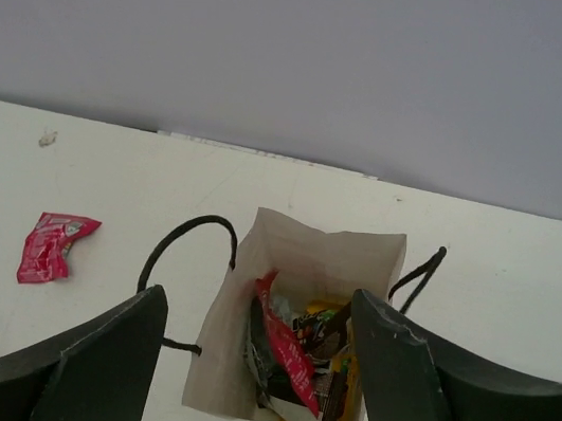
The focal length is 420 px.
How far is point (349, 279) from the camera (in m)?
0.311
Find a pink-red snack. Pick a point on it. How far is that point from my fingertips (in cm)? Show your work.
Where the fingertips would meet: at (257, 298), depth ≈ 14.9 cm
Pink-red snack: at (53, 236), depth ≈ 51.1 cm
Forward = object depth − fingertip depth = 51.1 − 14.9 = 36.2 cm
Right of the fingertips ≈ -26.9 cm
Down from the fingertips ≈ -3.7 cm
Distance = √(forward² + right² + down²) = √(36.2² + (-26.9)² + (-3.7)²) = 45.3 cm
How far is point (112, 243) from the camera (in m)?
0.523
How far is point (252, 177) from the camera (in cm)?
54.4
